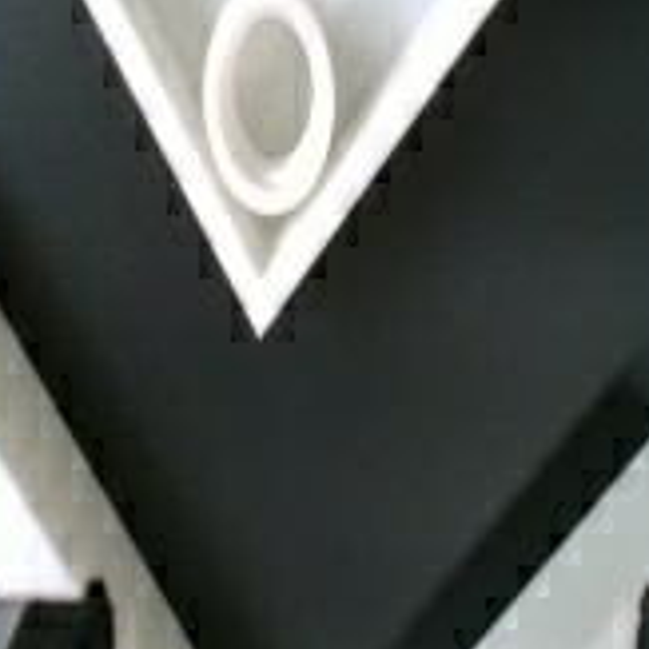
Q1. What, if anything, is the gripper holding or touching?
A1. The gripper doesn't appear to be holding or touching anything.

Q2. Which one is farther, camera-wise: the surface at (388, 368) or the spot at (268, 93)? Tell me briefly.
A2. The surface at (388, 368) is further away.

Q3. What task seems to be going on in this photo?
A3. Unclear; possibly approaching a white ring-shaped part

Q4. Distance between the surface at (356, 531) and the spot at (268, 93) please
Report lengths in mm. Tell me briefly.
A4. roughly 80 millimetres

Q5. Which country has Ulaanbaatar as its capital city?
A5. Ulaanbaatar is the capital of Mongolia.

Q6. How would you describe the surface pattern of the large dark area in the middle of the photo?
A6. Plain, with no clear pattern

